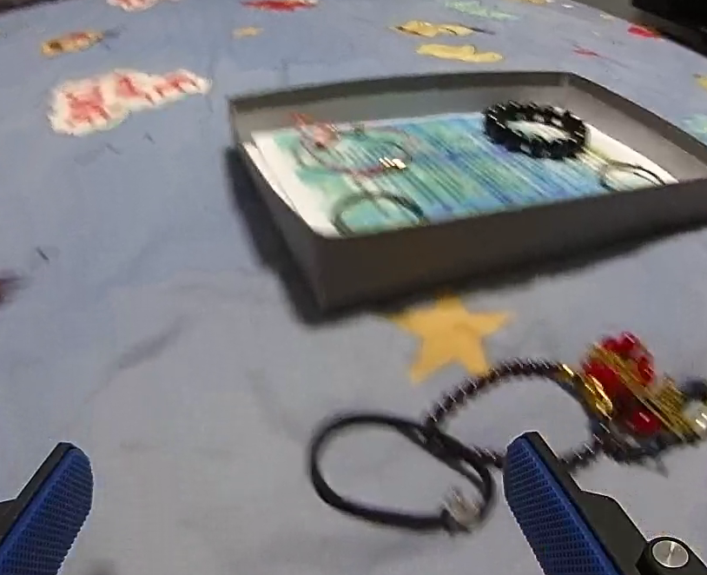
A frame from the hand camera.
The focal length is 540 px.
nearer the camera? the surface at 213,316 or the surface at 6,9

surface at 213,316

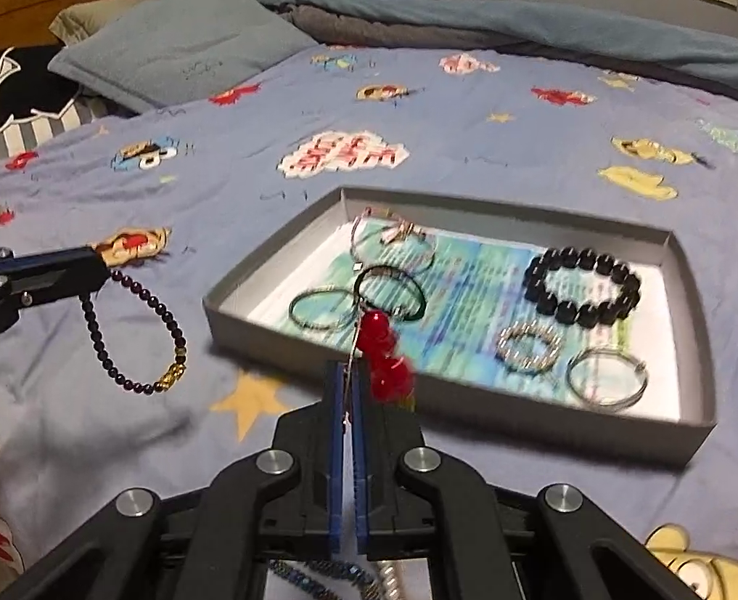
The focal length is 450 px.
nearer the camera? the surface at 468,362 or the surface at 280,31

surface at 468,362

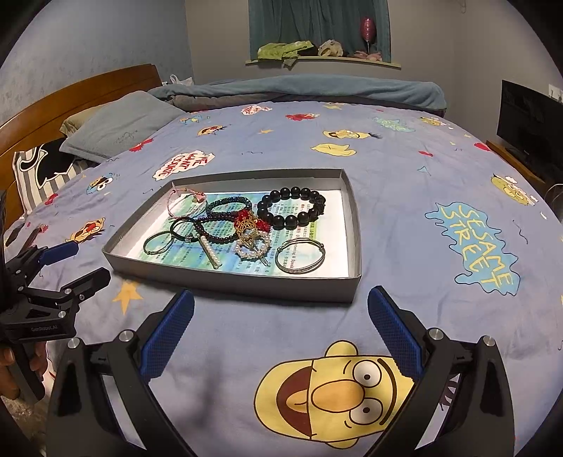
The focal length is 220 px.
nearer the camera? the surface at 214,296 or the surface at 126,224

surface at 214,296

